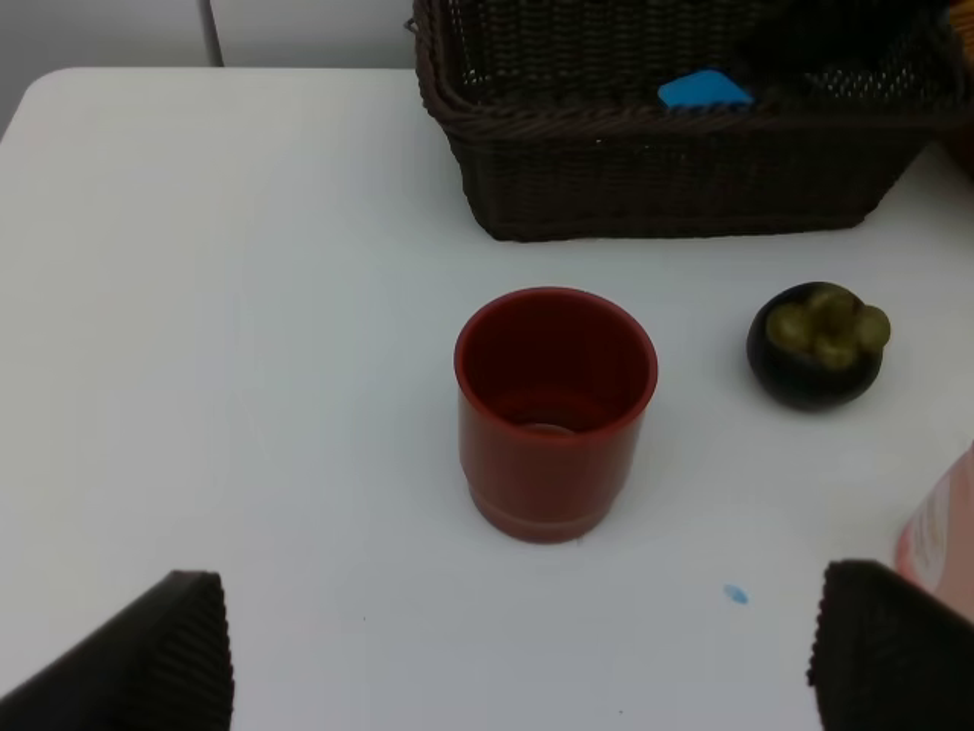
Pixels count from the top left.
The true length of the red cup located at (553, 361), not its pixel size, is 0.110 m.
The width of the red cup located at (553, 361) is 0.070 m.
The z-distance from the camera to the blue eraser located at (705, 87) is 0.582 m.
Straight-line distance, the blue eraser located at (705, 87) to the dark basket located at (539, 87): 0.107 m.
